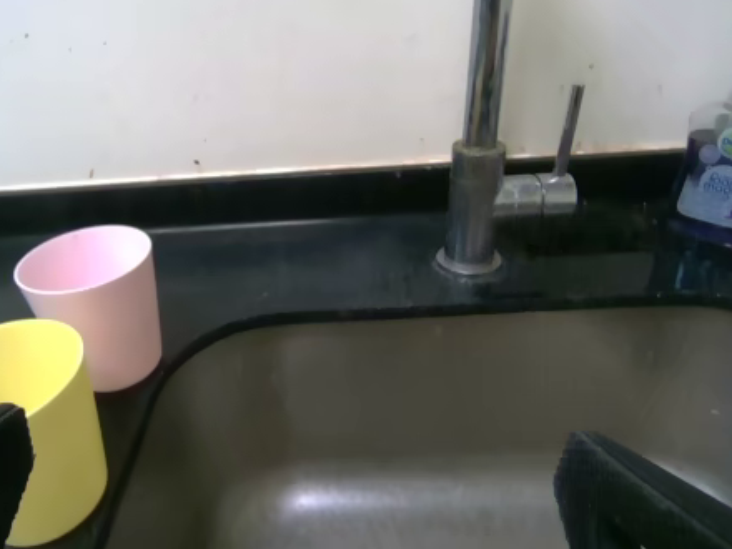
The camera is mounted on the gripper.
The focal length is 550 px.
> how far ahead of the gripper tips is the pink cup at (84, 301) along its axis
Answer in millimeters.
174 mm
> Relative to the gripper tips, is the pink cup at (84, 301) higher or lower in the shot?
higher
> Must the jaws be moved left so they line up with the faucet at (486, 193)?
no
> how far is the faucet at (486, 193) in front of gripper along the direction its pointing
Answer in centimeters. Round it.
29 cm
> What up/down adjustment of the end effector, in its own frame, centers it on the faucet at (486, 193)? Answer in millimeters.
68 mm down
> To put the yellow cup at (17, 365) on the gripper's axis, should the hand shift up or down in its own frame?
down
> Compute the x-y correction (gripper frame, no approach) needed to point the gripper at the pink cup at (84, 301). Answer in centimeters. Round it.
12 cm to the left, then 8 cm down
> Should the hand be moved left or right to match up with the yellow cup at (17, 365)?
left
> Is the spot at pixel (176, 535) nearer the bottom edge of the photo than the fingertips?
yes
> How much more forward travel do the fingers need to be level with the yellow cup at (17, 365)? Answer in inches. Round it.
5 in
